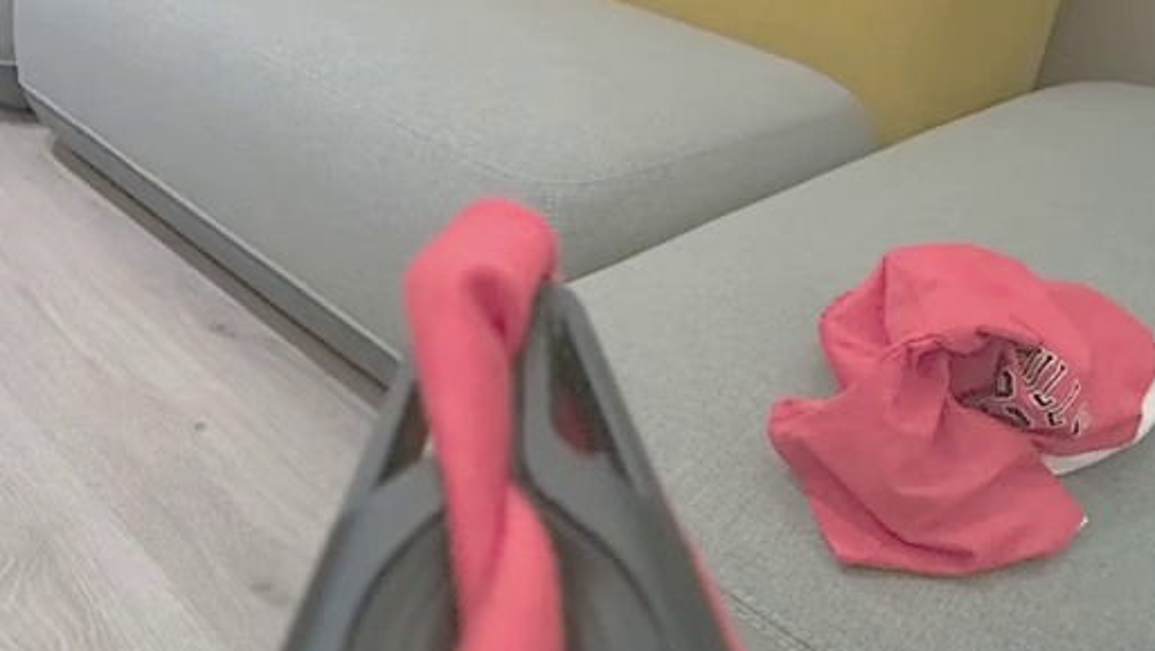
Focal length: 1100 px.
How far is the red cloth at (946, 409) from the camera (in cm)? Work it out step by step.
True size ≈ 14.1 cm
Endpoints: (820, 322), (1070, 495)
Apparent size = √((1070 − 820)² + (495 − 322)²) = 304 px
Distance = focal length × true size ÷ apparent size = 1100 × 14.1 ÷ 304 = 51.0 cm
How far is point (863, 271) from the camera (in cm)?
73.5
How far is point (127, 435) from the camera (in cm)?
109.1
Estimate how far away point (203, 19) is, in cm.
129.9
